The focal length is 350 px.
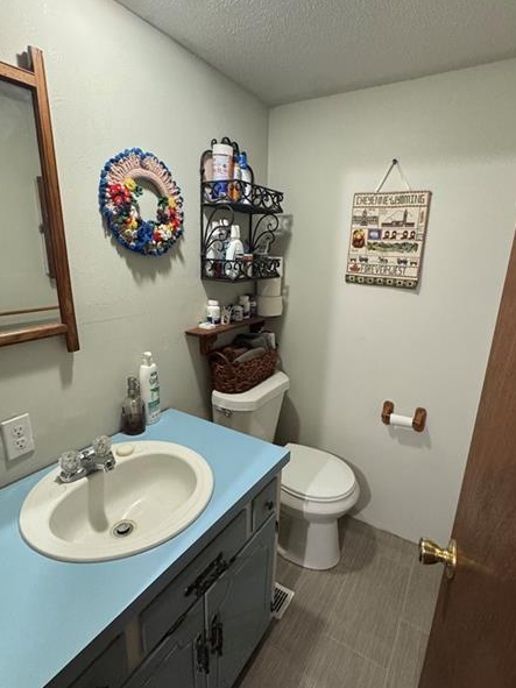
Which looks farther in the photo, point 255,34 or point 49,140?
point 255,34

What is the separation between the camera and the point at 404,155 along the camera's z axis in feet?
4.93

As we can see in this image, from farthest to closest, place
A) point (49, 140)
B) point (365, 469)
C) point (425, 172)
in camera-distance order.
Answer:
point (365, 469), point (425, 172), point (49, 140)

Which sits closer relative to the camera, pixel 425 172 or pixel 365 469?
pixel 425 172

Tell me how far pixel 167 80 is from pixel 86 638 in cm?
157

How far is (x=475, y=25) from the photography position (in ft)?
3.62

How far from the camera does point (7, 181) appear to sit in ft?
3.00

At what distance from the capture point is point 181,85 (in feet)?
4.27

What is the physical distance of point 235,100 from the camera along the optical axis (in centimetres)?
155

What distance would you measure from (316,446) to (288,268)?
3.33ft

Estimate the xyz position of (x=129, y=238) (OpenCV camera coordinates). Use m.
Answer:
(-0.43, -0.35, 1.19)

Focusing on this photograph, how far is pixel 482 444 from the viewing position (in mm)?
592

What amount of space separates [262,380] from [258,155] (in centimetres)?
110

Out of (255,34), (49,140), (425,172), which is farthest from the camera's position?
(425,172)

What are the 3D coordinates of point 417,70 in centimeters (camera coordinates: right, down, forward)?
(62, -106, 138)

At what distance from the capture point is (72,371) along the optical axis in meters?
1.13

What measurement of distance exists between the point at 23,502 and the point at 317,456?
1291 millimetres

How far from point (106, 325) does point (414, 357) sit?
1.32 metres

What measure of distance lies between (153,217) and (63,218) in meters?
0.32

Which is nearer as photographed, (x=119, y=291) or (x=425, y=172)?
(x=119, y=291)

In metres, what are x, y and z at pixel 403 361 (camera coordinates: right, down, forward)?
(0.69, 0.09, 1.66)

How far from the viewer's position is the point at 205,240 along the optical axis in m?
1.50

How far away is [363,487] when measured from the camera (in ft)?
6.28
